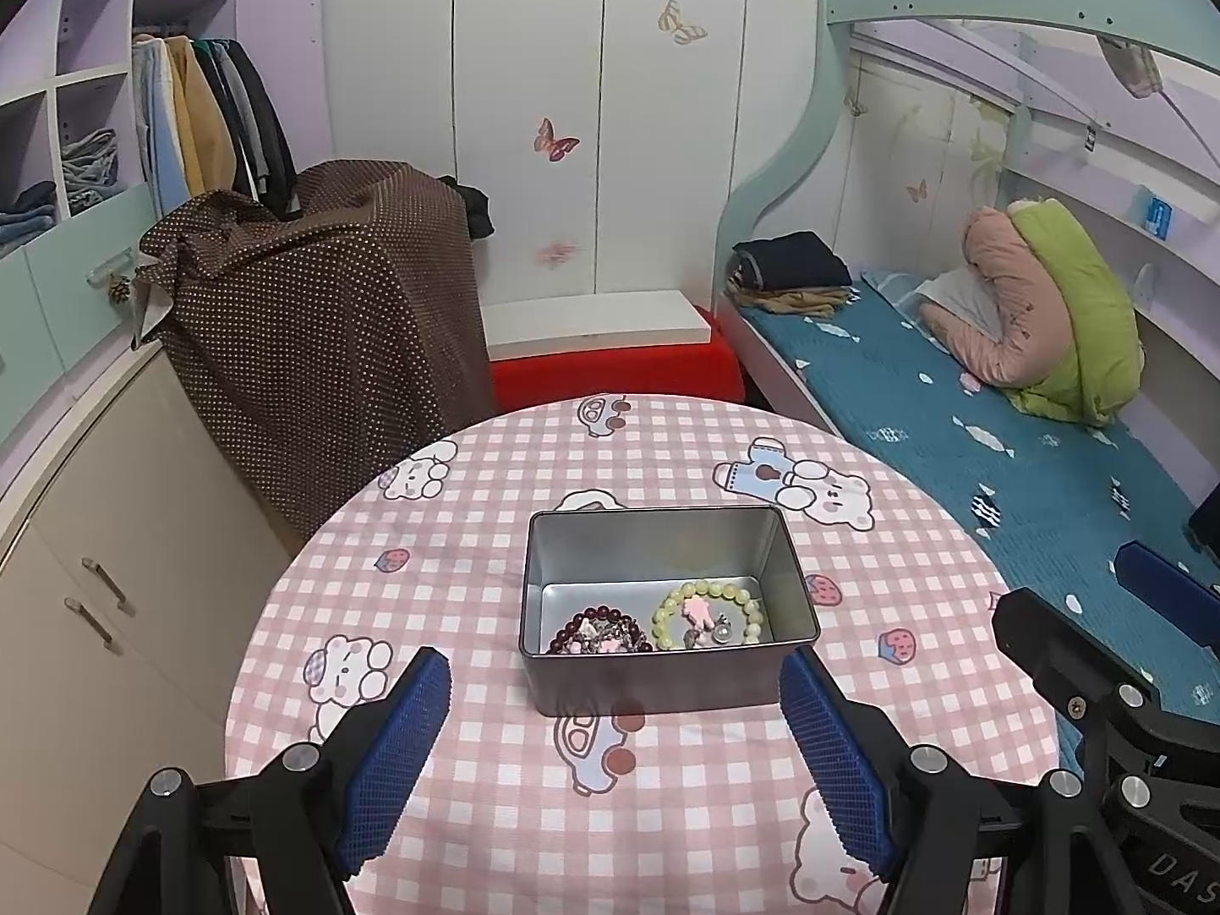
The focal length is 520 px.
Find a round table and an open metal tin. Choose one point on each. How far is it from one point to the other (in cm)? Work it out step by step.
Round table: pixel (448, 797), depth ≈ 23.9 cm
Open metal tin: pixel (668, 679), depth ≈ 25.0 cm
Difference across the image ≈ 13.4 cm
Depth difference = 25.0 - 23.9 = 1.1 cm
Straight-line distance = sqrt(difference across the image^2 + depth difference^2) = sqrt(13.4^2 + 1.1^2) = 13.4 cm
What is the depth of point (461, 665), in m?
0.299
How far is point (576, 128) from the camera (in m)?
1.158
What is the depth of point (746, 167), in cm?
129.2
